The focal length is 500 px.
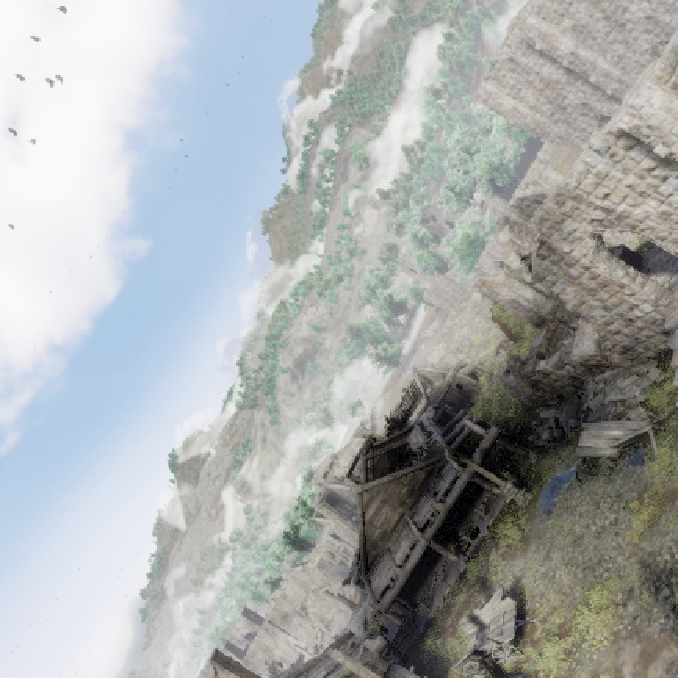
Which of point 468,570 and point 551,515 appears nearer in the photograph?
point 551,515

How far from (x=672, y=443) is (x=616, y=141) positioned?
9854 mm

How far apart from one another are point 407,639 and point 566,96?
35.2m

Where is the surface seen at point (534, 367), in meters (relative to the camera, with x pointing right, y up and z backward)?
(9.95, -1.47, -24.79)

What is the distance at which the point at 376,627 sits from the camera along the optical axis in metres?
32.8

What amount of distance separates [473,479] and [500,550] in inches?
157

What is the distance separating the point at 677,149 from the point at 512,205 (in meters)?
16.6

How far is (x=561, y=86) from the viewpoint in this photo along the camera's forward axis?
3360cm

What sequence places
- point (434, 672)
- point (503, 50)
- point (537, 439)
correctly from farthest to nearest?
point (503, 50) > point (537, 439) > point (434, 672)

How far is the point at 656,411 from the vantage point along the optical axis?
18.2 meters

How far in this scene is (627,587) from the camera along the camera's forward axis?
14296mm

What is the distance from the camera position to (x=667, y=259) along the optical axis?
20644mm

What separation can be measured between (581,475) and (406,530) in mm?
10798

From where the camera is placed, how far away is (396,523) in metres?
28.7

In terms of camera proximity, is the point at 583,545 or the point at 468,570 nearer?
the point at 583,545

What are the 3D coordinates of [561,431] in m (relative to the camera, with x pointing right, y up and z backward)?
(10.87, -4.52, -23.67)

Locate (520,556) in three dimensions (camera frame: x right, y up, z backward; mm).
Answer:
(7992, -9509, -21046)

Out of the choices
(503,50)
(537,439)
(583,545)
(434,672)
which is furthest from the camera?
(503,50)

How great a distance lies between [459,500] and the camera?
28.1 m

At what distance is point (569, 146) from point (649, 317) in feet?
69.3

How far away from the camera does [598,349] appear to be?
2073 centimetres

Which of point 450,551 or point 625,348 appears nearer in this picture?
point 625,348

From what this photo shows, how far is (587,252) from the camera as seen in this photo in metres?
18.2
